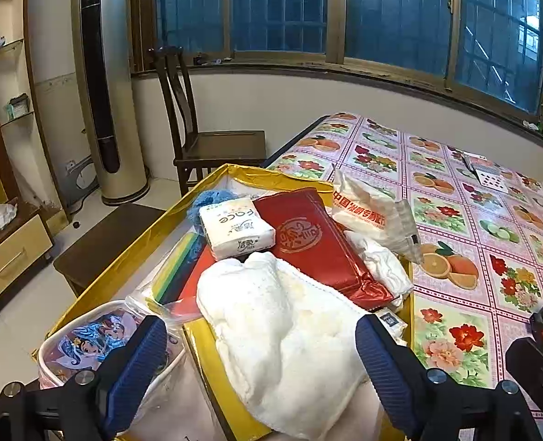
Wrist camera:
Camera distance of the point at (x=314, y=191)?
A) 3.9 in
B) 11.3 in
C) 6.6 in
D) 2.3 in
B) 11.3 in
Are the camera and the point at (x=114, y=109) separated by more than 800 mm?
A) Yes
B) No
A) Yes
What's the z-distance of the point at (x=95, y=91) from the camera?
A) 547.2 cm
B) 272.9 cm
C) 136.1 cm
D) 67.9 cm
C) 136.1 cm
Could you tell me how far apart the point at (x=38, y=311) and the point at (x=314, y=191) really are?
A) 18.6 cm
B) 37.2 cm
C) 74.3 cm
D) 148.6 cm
D) 148.6 cm
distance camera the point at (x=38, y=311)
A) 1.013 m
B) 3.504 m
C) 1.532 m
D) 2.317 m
A) 1.013 m
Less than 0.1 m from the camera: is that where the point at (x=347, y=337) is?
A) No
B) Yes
A) No
